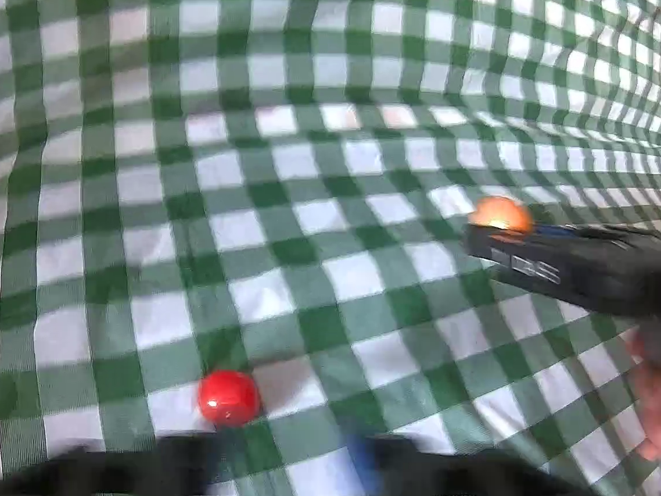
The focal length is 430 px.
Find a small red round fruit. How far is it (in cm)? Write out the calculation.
Location: (227, 396)
Opposite edges: (197, 398), (259, 398)
Apparent size = 259 - 197 = 62 px
Physical size ≈ 3.1 cm
Distance = focal length * physical size / apparent size = 430 * 3.1 / 62 = 21.5 cm
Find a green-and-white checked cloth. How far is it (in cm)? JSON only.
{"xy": [127, 163], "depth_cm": 30.3}
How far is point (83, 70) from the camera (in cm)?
29.2
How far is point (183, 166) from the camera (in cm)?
30.8
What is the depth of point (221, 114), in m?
0.342
